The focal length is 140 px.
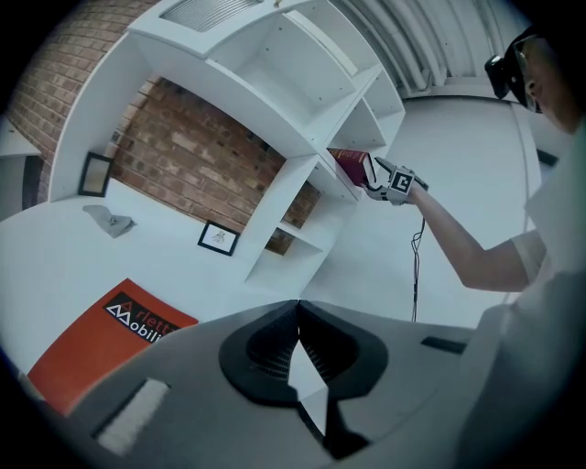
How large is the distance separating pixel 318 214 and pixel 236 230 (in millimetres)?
420

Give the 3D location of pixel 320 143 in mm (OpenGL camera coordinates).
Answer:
(77, 279, -385)

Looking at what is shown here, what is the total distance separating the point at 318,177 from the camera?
0.54m

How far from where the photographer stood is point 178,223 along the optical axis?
448 mm

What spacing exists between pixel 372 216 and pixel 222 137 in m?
0.92

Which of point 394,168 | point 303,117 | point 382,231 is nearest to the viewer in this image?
point 394,168

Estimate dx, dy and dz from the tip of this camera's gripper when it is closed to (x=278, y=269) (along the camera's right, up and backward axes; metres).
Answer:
(-0.095, -0.145, -0.611)

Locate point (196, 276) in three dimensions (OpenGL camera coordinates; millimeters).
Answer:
(-292, -129, -350)

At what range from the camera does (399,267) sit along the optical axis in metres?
0.60

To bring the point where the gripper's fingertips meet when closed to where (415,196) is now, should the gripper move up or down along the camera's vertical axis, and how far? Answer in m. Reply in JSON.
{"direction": "up", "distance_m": 0.142}

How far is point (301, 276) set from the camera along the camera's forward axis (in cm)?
61.2

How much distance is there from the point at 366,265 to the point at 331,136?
673mm

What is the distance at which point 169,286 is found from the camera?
25.6 centimetres

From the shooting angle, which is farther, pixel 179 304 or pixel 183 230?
pixel 183 230

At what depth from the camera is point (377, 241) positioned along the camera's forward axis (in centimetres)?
73.9

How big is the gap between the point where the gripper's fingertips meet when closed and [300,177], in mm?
377

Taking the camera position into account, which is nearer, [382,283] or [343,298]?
[382,283]

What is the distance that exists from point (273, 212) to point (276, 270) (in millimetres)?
377

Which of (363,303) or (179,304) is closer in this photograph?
(179,304)

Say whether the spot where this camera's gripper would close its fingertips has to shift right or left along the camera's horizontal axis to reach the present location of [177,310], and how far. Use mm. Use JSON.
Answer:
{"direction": "left", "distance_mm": 229}

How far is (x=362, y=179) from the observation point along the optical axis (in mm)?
440

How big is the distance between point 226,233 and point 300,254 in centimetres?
35.6

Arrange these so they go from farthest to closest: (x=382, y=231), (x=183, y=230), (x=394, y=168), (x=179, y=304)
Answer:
(x=382, y=231) → (x=183, y=230) → (x=394, y=168) → (x=179, y=304)

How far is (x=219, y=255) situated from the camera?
1.755 ft

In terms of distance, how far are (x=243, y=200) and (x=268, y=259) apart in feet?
1.07

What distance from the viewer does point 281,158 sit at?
0.64 m

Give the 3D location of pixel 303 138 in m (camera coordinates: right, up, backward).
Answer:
(0.024, 0.273, -0.357)
